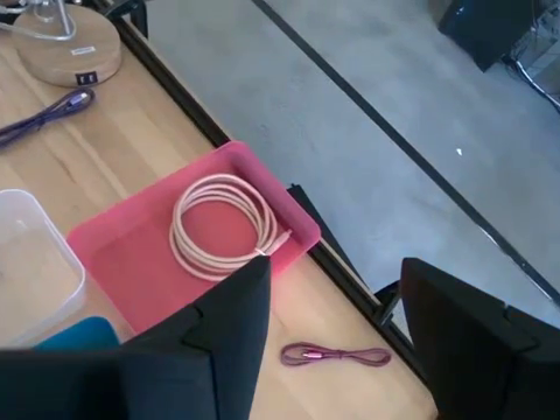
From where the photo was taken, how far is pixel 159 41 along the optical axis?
1813 mm

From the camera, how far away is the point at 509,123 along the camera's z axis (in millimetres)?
2281

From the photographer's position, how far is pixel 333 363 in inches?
19.74

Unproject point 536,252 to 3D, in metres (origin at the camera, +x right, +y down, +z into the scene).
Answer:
(1.315, 0.219, 1.858)

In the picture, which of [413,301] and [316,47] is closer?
[413,301]

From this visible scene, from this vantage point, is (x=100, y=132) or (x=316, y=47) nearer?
(x=100, y=132)

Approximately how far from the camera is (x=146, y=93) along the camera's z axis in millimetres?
612

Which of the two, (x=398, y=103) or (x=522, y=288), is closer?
(x=522, y=288)

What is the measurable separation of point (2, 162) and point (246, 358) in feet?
1.84

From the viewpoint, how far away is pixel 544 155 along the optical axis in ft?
7.31

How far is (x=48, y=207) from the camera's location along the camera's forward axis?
1.635 ft

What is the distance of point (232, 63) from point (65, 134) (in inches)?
57.73

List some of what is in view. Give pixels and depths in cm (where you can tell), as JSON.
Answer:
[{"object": "pink tray", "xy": [132, 268], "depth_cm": 49.0}, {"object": "pale coiled cable", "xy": [222, 225]}]

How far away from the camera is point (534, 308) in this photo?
1700 millimetres

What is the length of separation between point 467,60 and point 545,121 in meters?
0.66

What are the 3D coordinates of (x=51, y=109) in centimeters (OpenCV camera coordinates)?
(-31.6, -14.0, 54.5)

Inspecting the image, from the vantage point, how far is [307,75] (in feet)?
6.49

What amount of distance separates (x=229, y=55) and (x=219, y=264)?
64.66 inches
